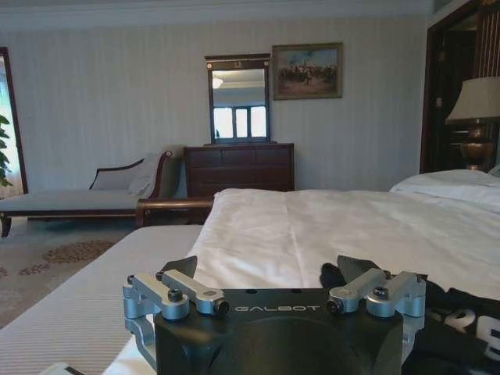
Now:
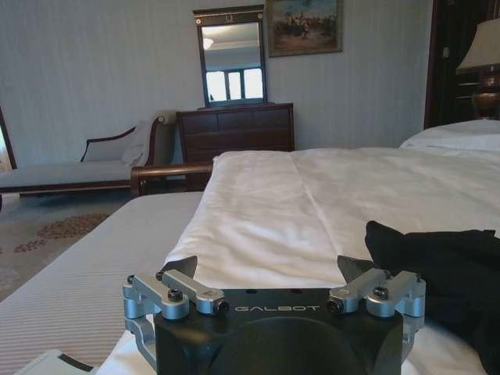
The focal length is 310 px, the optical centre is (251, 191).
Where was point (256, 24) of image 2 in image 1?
[262, 70]
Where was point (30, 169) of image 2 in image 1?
[41, 194]
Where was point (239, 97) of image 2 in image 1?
[244, 135]
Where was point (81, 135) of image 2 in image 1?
[92, 164]
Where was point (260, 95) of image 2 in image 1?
[264, 134]
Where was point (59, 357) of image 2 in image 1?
[66, 369]
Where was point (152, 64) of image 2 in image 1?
[164, 102]
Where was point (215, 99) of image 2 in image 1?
[221, 136]
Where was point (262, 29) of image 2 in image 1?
[268, 74]
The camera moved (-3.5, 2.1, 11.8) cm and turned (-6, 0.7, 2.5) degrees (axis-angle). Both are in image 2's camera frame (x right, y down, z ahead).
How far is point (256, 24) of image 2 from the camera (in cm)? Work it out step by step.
Same point in image 1: (262, 70)
Lens distortion: small
With the camera's turn undone = (262, 70) rotated by (6, -0.7, -2.5) degrees = (252, 31)
Shift in y = 31 - 24 = 7 px, too small to triangulate
Estimated depth: about 322.2 cm
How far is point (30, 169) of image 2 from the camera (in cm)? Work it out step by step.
Same point in image 1: (41, 194)
Lens distortion: small
With the camera's turn undone = (41, 194) rotated by (6, -0.7, -2.5) degrees = (34, 171)
Shift in x = 34 - 30 = 4 px, too small to triangulate
Estimated depth: about 320.1 cm
